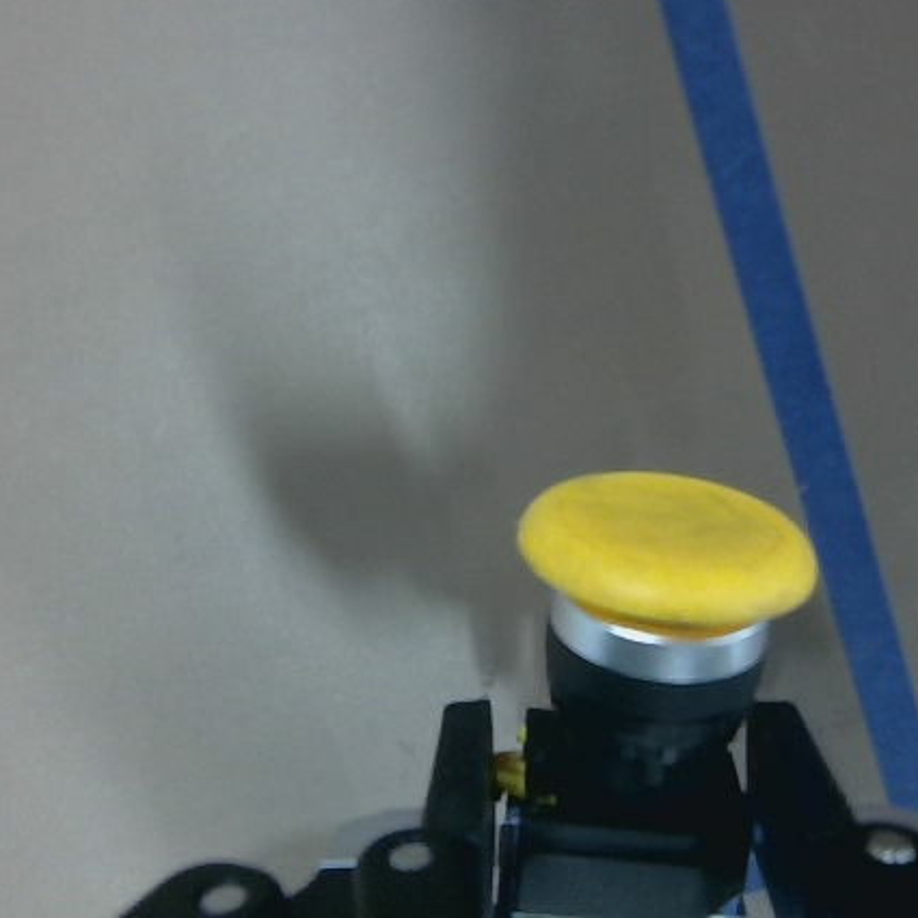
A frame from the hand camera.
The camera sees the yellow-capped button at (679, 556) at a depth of 0.130 meters.
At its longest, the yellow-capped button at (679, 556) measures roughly 0.040 meters.
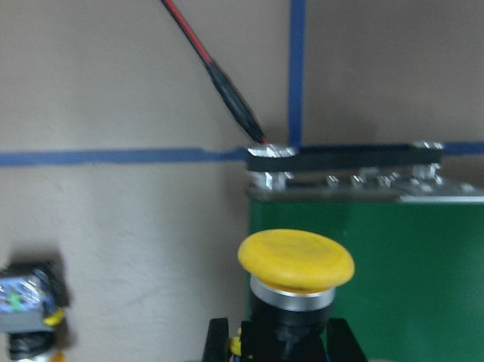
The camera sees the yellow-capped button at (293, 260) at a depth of 0.128 meters.
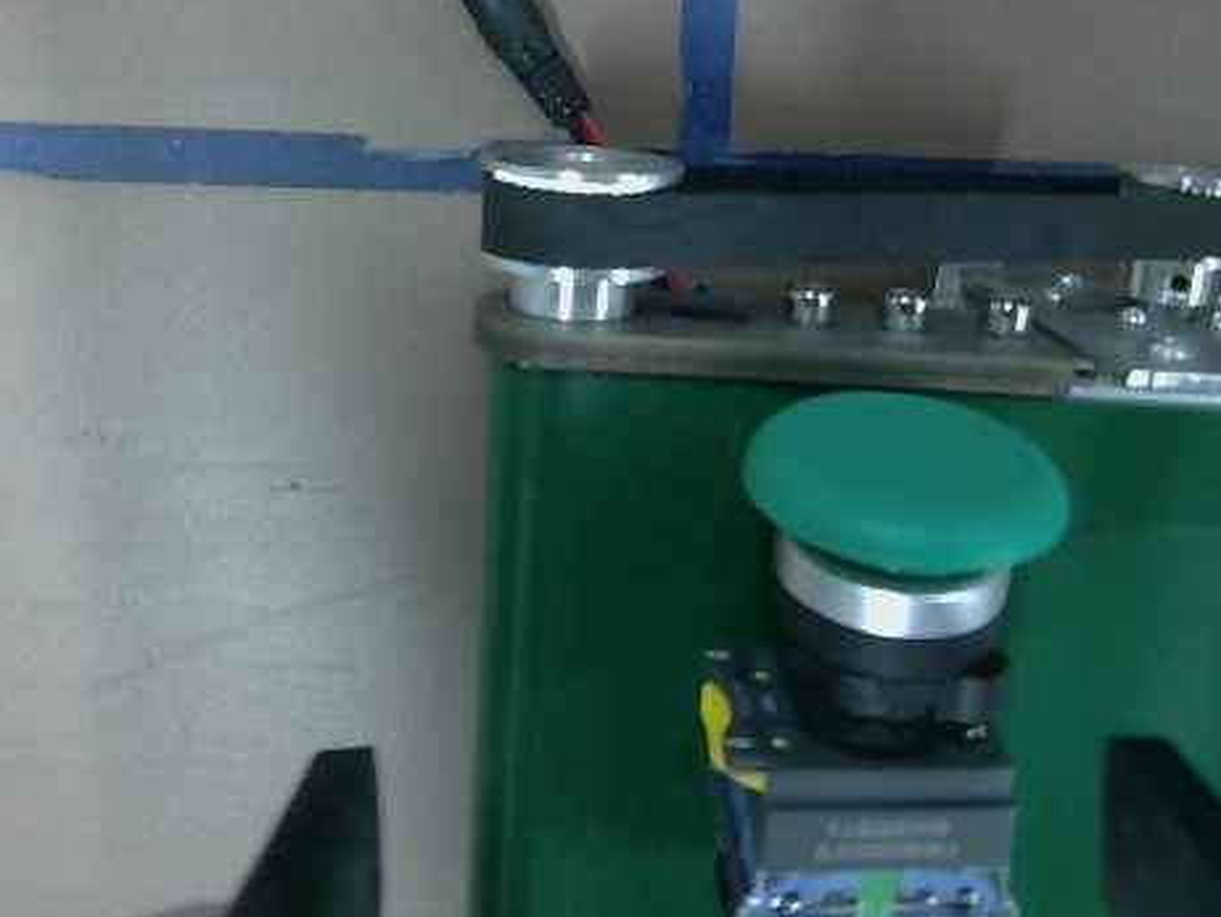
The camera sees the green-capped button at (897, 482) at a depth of 0.153 meters.
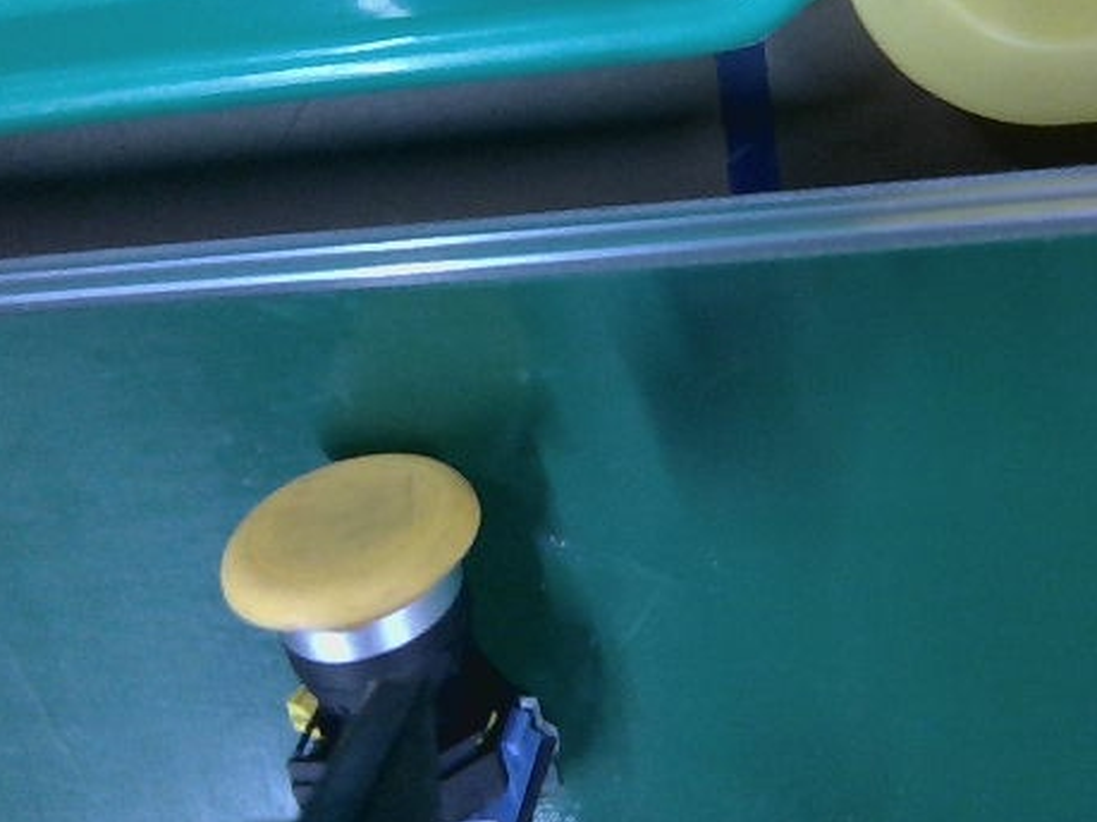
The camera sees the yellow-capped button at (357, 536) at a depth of 0.174 meters.
